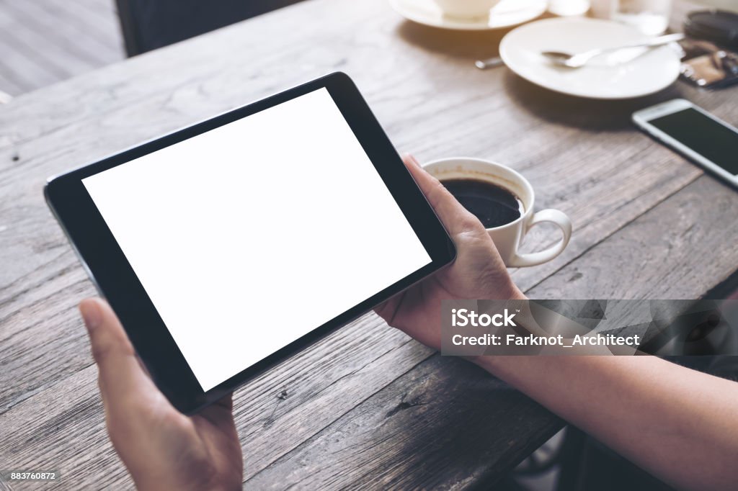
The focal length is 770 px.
farther object (the black tablet located at <251, 235> | the metal spoon located at <597, 52>) ... the metal spoon
the white coffee cup located at <518, 226> z-depth ... 48.0 cm
the black tablet located at <251, 235> / the white coffee cup located at <518, 226> distance ... 16.7 cm
range to the white plate located at <598, 69> ... 71.6 cm
